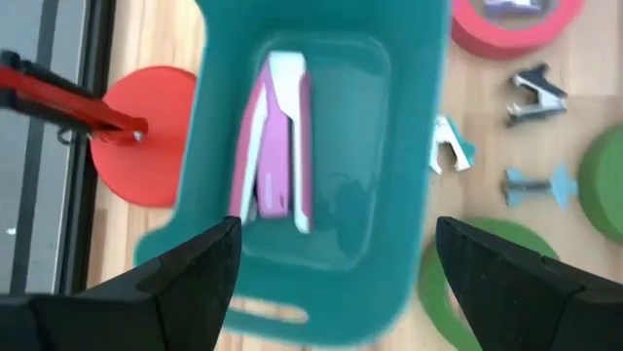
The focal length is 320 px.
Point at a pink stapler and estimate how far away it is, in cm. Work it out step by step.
Position in the image: (277, 105)
Edges: (270, 218), (278, 51)
Span in pixels = √((278 − 270)² + (218 − 51)²) = 167 px
Real span ≈ 15.5 cm
Depth = focal length × real span ÷ span in pixels = 320 × 15.5 ÷ 167 = 29.7 cm
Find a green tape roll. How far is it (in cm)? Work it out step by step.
Position in the image: (600, 176)
Edges: (600, 136), (600, 231)
Span in pixels = 231 − 136 = 95 px
Real span ≈ 8.5 cm
Depth = focal length × real span ÷ span in pixels = 320 × 8.5 ÷ 95 = 28.6 cm
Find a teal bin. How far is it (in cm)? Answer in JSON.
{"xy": [338, 272], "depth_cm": 30.0}
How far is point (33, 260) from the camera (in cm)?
33.3
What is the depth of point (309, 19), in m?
0.305
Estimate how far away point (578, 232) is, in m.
0.287
